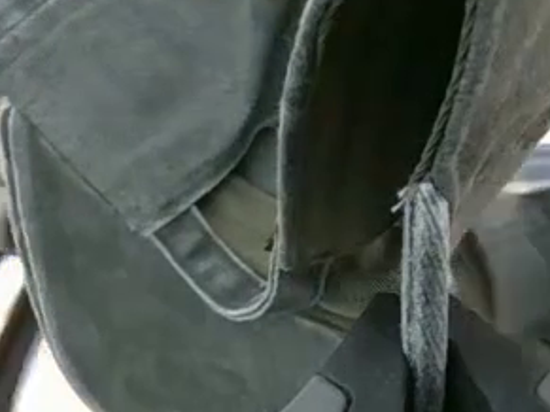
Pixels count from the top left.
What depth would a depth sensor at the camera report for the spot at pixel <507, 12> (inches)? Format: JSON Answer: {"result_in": 3.3}
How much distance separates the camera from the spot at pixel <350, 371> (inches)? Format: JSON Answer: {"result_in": 2.9}
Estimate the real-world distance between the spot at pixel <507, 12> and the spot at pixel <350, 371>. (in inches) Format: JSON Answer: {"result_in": 2.1}
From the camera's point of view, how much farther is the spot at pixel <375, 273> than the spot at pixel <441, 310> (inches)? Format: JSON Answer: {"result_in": 2.8}
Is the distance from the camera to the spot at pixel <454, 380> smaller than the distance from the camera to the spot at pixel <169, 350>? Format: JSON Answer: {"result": true}
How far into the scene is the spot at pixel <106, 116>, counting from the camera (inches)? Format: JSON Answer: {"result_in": 6.8}
